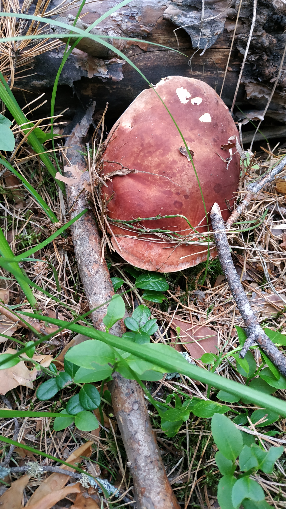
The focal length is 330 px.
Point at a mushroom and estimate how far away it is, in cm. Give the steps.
Position in the image: (169, 173)
Opposite edges: (152, 270), (185, 77)
Span in the image = √((185 - 152)² + (270 - 77)²) = 196 px
Physical span ≈ 14.2 cm
Distance = focal length · physical span / span in the image = 330 · 14.2 / 196 = 23.9 cm
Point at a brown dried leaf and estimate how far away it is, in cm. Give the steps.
Position in the image: (58, 478)
Opposite edges: (29, 507), (92, 442)
Span in the image = √((92 - 29)² + (507 - 442)²) = 91 px
Physical span ≈ 4.9 cm
Distance = focal length · physical span / span in the image = 330 · 4.9 / 91 = 17.8 cm
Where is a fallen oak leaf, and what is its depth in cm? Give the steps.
Position in the image: (77, 178)
Opposite edges: (57, 171), (89, 182)
Span in the image = √((89 - 57)² + (182 - 171)²) = 34 px
Physical span ≈ 2.7 cm
Distance = focal length · physical span / span in the image = 330 · 2.7 / 34 = 26.2 cm
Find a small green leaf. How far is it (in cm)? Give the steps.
Position in the image: (90, 354)
Opposite edges: (65, 355), (114, 353)
Span in the image = √((114 - 65)² + (355 - 353)²) = 49 px
Physical span ≈ 2.3 cm
Distance = focal length · physical span / span in the image = 330 · 2.3 / 49 = 15.5 cm
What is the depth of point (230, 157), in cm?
25.2
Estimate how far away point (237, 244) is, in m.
0.286
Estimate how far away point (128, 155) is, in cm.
24.3
